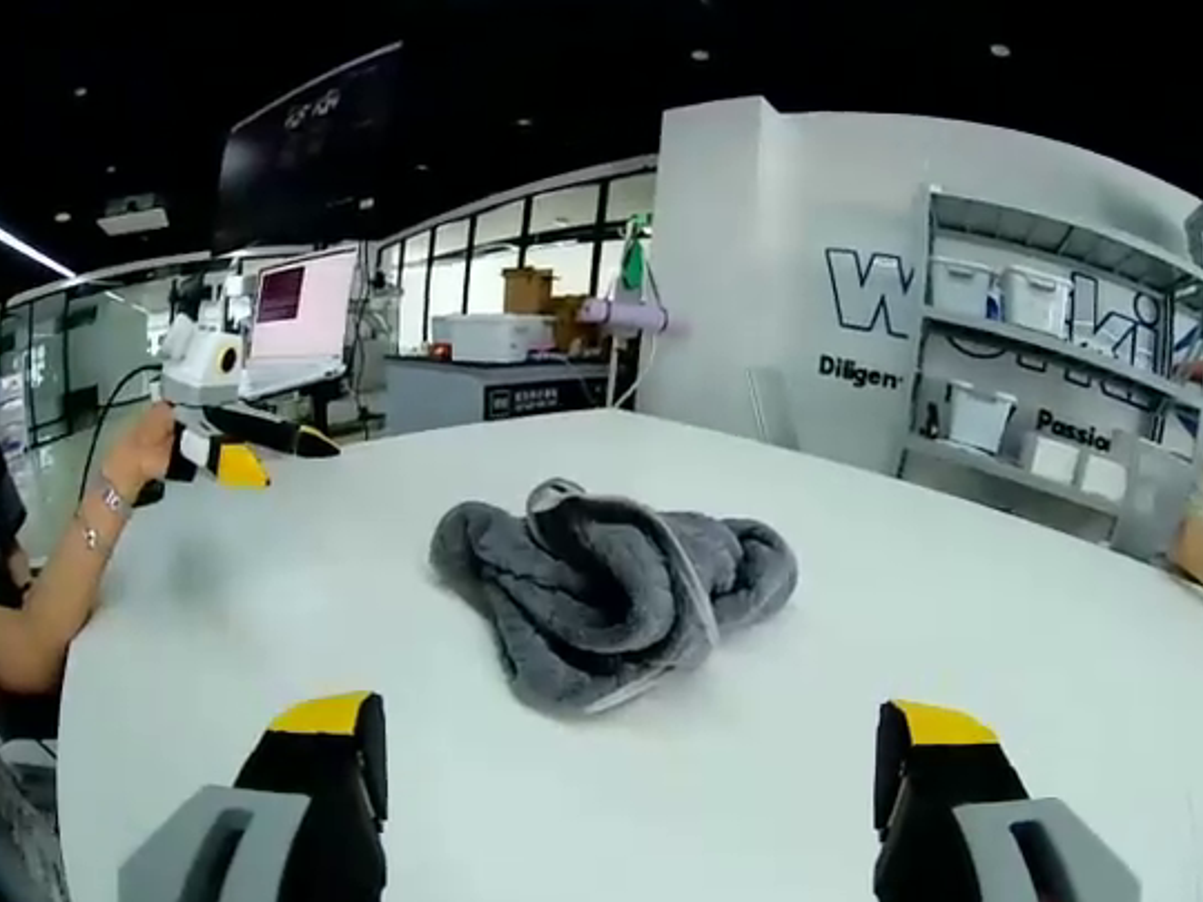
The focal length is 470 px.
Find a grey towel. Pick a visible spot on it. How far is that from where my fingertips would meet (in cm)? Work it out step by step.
Where the fingertips would meet: pixel (670, 669), depth ~ 12.8 cm
Grey towel: pixel (609, 595), depth ~ 29.5 cm
Forward = object depth - fingertip depth = 29.5 - 12.8 = 16.7 cm
Right of the fingertips ~ -2.5 cm
Down from the fingertips ~ 2.0 cm
Straight-line distance = sqrt(forward**2 + right**2 + down**2) = sqrt(16.7**2 + (-2.5)**2 + 2.0**2) = 17.0 cm
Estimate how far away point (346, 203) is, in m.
4.281
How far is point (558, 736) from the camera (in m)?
0.237
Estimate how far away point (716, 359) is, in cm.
295.1
